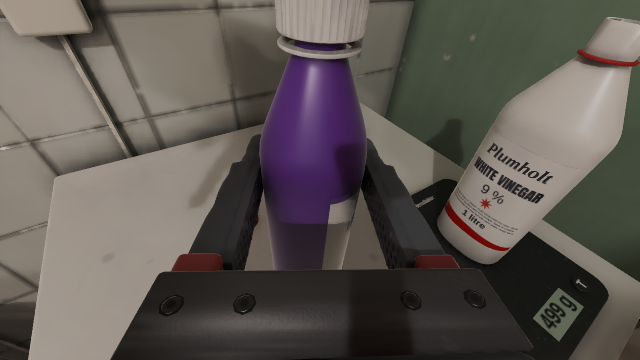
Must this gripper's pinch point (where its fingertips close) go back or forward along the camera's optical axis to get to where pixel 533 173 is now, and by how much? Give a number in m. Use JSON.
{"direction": "forward", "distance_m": 0.045}

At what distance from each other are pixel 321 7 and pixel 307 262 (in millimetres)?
124

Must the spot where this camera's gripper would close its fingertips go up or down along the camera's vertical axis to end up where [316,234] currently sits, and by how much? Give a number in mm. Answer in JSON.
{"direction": "down", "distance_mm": 49}

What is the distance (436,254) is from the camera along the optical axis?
8.2 centimetres

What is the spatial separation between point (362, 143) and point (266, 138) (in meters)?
0.042

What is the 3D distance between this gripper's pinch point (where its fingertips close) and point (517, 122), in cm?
17.7

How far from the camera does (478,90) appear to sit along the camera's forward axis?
1.757ft

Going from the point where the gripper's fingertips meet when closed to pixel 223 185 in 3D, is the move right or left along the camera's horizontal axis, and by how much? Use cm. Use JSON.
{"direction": "left", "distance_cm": 3.6}

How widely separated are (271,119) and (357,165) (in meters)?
0.042

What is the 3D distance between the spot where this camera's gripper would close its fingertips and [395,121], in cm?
65.4

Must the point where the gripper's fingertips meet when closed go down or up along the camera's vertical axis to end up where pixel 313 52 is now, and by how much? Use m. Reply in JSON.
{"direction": "up", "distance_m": 0.024}

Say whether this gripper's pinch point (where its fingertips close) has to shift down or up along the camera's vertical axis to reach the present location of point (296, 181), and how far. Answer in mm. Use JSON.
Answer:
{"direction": "down", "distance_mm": 22}

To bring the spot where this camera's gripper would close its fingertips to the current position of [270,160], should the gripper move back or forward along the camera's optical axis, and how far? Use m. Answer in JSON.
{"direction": "back", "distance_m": 0.060}

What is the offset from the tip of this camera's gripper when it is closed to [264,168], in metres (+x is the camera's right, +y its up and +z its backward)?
(-0.019, -0.016, 0.054)

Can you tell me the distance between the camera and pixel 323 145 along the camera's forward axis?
10.1cm

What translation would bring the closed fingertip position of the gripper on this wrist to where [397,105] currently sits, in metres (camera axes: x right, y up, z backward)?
(0.229, 0.194, -0.565)

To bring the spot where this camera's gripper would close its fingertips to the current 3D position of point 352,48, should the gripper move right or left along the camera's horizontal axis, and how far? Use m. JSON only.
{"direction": "right", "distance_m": 0.018}

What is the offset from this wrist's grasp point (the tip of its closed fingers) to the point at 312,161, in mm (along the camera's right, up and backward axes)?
(2, -14, 65)

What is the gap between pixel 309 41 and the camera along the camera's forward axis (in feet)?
0.286

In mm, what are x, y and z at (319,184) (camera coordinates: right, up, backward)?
(0, -2, -106)
